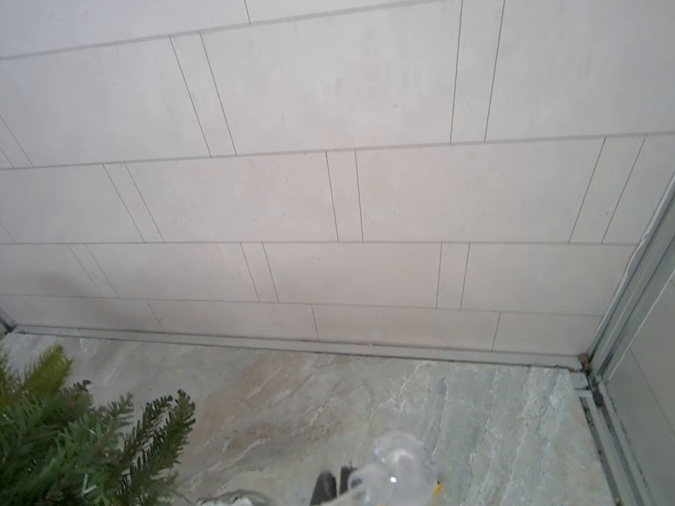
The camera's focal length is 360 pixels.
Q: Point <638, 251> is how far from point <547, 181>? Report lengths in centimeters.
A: That's roughly 15.1 centimeters.
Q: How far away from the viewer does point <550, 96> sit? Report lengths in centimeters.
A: Maybe 38.3 centimeters.
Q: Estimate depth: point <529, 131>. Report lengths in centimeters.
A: 40.6 centimeters, roughly.
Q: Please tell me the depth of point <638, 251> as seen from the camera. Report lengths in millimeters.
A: The camera is 450 millimeters from point <638, 251>.
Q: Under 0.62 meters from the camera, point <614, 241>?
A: yep
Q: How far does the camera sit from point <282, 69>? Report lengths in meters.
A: Estimated at 0.415 meters.
